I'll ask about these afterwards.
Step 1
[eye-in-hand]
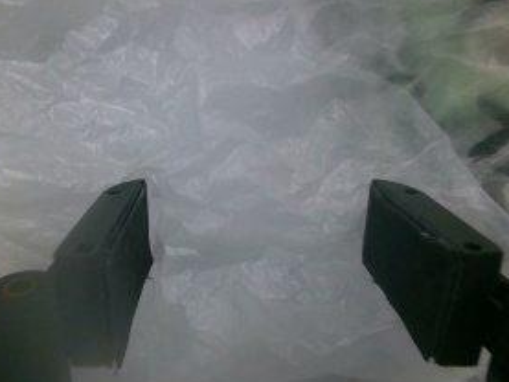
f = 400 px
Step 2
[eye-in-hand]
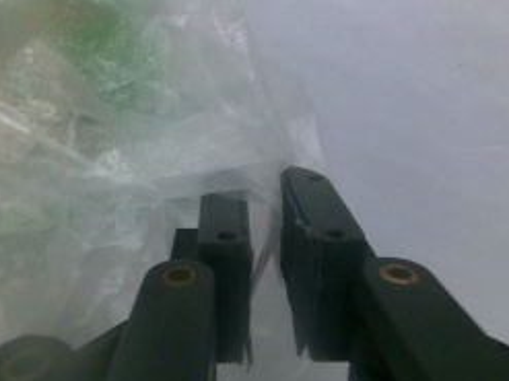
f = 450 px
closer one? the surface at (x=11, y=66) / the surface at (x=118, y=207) The surface at (x=118, y=207)
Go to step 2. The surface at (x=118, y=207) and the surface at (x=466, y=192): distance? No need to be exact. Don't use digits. Twelve centimetres
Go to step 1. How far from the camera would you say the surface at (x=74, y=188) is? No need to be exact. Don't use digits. Fifteen centimetres
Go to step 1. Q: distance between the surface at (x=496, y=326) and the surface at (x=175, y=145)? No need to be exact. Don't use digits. Twelve centimetres
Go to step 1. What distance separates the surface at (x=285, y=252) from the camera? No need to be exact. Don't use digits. Fourteen centimetres
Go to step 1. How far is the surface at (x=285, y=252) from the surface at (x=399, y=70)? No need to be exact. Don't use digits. Ten centimetres
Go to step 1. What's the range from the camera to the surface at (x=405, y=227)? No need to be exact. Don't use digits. Nine centimetres
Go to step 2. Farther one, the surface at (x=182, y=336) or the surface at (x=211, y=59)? The surface at (x=211, y=59)
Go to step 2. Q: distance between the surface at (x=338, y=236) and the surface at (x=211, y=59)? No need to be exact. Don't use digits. Twelve centimetres
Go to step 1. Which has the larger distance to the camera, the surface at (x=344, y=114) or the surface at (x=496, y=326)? The surface at (x=344, y=114)
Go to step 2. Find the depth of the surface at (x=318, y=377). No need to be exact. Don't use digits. Thirteen centimetres
